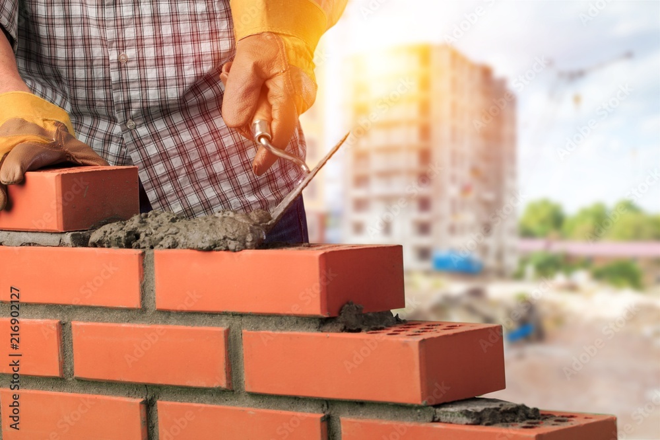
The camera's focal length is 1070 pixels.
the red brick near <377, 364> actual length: 23.8 cm
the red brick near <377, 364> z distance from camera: 97.1 cm
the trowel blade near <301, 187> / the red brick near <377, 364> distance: 20.4 cm
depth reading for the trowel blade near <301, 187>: 106.8 cm
